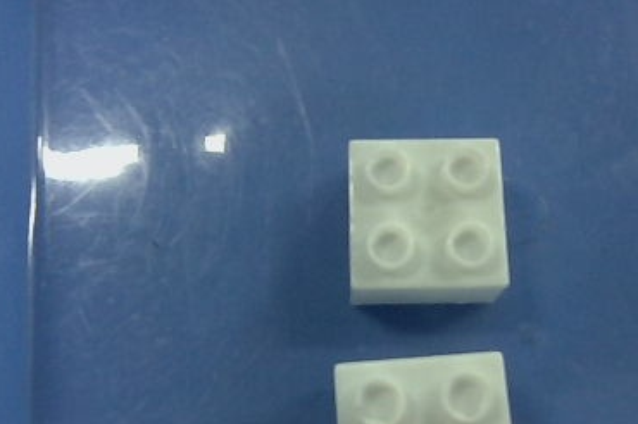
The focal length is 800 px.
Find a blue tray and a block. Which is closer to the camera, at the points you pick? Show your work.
Blue tray: at (145, 14), depth ~ 19.8 cm
Block: at (428, 230), depth ~ 16.3 cm
Compare the depths: 16.3 < 19.8
Closer: block
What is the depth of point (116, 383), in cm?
17.3
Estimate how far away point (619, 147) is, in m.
0.191
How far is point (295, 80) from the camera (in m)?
0.194
